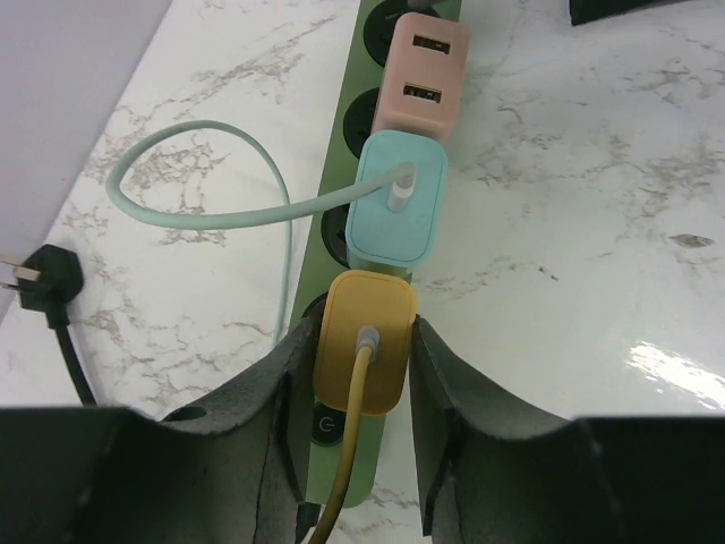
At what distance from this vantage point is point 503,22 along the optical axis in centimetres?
22.1

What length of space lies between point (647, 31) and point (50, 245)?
348mm

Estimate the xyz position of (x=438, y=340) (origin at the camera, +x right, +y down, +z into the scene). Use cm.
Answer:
(1.9, 1.8, 12.1)

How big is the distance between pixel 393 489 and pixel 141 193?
23.1cm

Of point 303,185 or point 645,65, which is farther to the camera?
point 303,185

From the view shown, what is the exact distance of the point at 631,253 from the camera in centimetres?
18.2

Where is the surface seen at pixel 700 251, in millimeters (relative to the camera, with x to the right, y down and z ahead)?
(131, -9, 174)

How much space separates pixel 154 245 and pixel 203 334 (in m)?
0.069

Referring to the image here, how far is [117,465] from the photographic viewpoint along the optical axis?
36 mm

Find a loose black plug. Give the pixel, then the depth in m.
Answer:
(51, 278), 0.270 m

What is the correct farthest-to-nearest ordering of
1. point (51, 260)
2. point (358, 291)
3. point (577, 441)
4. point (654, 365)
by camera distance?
point (51, 260), point (654, 365), point (358, 291), point (577, 441)

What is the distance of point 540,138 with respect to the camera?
0.204 m

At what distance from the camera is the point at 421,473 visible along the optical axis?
0.394 ft

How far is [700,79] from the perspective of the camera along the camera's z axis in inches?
7.33

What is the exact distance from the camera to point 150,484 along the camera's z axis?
41mm

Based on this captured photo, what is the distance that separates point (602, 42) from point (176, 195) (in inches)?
9.57

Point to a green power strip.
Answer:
[339, 181]

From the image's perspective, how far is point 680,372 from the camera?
169mm

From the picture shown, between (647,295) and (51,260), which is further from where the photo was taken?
(51,260)
